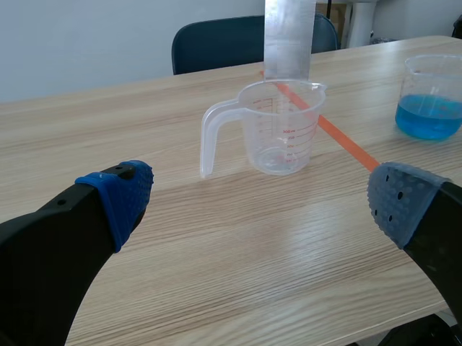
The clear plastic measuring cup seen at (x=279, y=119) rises 0.087 m from the table.
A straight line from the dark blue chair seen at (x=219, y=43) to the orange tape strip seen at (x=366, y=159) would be 0.527 m long.
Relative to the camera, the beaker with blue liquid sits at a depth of 0.347 m.
